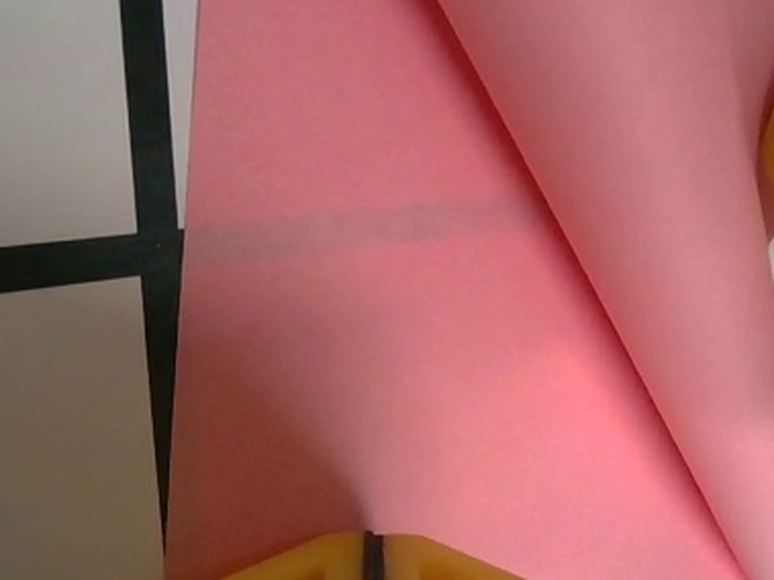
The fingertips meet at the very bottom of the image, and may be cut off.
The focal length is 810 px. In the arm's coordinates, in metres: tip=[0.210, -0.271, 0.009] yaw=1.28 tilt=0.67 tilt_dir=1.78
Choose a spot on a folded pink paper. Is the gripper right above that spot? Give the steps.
Folded pink paper: at (387, 295)
Where the gripper would land: (364, 565)
Error right in the picture ≈ 0.003 m
Error up in the picture ≈ 0.032 m
Picture right, in the arm's axes = (cos(yaw), sin(yaw)) = (cos(1.28), sin(1.28)) = (0.287, 0.958)
Picture up, in the arm's axes = (-sin(yaw), cos(yaw)) = (-0.958, 0.287)
Move = error right * picture right + error up * picture up = 0.003 * (0.287, 0.958) + 0.032 * (-0.958, 0.287) = (-0.030, 0.012) m
Target = tip + move = (0.210, -0.271) + (-0.030, 0.012) = (0.180, -0.259) m
Distance to move = sqrt((-0.030)^2 + 0.012^2) = 0.032 m
Lined up (within 0.02 m)? 0.032 >= 0.02, so no
